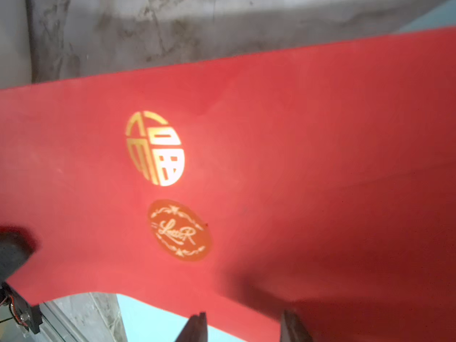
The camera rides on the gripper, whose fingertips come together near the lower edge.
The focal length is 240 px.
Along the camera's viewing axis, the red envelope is 69 millimetres out.
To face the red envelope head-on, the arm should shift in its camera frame up.
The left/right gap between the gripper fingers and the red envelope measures 34 millimetres to the right.
